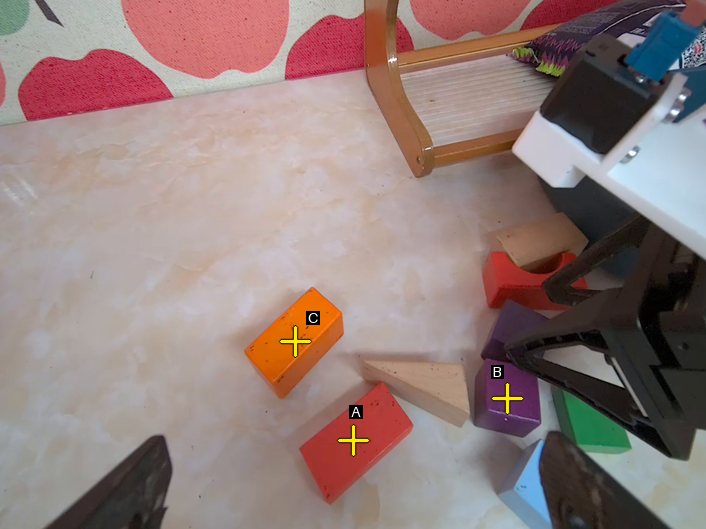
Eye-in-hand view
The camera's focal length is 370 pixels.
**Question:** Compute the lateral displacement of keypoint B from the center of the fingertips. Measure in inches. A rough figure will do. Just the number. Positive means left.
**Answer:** -3

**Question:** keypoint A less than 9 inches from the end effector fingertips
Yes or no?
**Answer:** Yes.

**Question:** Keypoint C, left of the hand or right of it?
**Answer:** left

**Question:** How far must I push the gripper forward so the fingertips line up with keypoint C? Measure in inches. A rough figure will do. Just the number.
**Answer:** 4

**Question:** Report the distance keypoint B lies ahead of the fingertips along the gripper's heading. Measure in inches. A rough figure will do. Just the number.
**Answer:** 3

